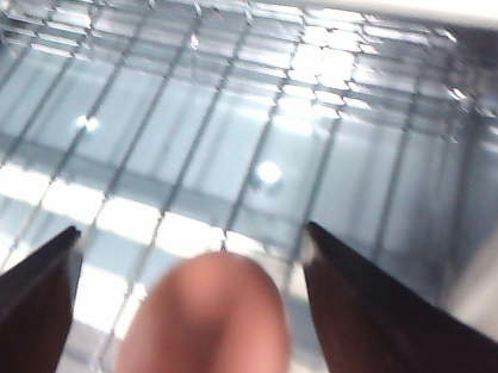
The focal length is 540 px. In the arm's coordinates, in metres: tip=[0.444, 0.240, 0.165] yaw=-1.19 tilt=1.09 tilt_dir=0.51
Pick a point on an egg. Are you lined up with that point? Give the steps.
Egg: at (205, 330)
Spot straight below the gripper: (205, 264)
Offset right in the picture ≈ 0.001 m
Offset up in the picture ≈ -0.017 m
Picture right, in the arm's axes = (cos(yaw), sin(yaw)) = (cos(-1.19), sin(-1.19)) = (0.372, -0.928)
Picture up, in the arm's axes = (-sin(yaw), cos(yaw)) = (0.928, 0.372)
Move = offset right × picture right + offset up × picture up = 0.001 × (0.372, -0.928) + (-0.017) × (0.928, 0.372) = (-0.015, -0.007) m
Target = tip + move = (0.444, 0.240) + (-0.015, -0.007) = (0.429, 0.233) m
Length of the move = √((-0.015)² + (-0.007)²) = 0.017 m
Lined up (within 0.02 m)? 0.017 < 0.02, so yes
